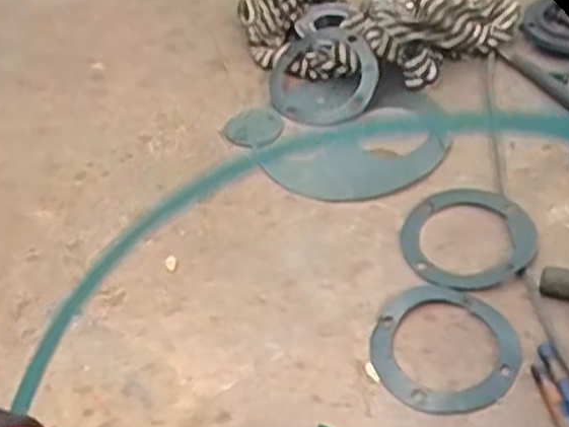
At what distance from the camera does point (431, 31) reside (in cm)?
113.5

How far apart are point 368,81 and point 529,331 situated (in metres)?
0.466

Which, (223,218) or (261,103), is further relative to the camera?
(261,103)

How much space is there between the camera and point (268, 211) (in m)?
0.935

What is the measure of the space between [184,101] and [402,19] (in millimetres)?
332

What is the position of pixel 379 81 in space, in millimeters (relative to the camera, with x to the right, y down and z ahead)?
(132, -181, 1130)

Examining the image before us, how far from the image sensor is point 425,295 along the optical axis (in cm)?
86.0

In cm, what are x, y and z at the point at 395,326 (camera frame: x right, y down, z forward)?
(11.4, 11.6, 83.1)

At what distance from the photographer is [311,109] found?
1.129 metres

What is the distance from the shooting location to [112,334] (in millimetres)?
822

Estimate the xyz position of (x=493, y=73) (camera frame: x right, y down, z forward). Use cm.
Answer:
(29.7, -19.8, 115.6)

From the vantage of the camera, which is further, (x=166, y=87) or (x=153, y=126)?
(x=166, y=87)

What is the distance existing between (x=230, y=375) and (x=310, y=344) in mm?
91

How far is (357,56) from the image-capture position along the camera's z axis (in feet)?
3.775

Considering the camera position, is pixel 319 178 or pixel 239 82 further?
pixel 239 82

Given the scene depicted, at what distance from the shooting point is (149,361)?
81.8 cm

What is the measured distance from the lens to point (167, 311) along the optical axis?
2.788 feet

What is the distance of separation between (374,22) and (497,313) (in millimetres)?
489

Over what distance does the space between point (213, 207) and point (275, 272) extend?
0.127m

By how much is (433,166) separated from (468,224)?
0.352ft

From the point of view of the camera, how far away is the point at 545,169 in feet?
3.261

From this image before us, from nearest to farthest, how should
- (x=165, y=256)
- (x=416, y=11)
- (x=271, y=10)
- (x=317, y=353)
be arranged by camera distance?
(x=317, y=353) < (x=165, y=256) < (x=416, y=11) < (x=271, y=10)

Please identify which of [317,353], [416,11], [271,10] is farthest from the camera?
[271,10]
